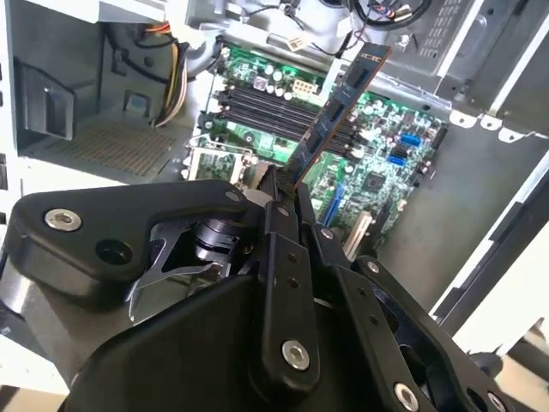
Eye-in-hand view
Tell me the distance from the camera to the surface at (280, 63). 12.8 in
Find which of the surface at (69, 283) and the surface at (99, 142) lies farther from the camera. the surface at (99, 142)
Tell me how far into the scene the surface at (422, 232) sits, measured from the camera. 13.8 in
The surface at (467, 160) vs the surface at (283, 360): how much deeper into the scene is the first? 9.8 in
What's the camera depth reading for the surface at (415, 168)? 14.6 in
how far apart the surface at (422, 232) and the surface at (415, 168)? 2.8 in
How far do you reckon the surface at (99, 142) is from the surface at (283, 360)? 10.4 in
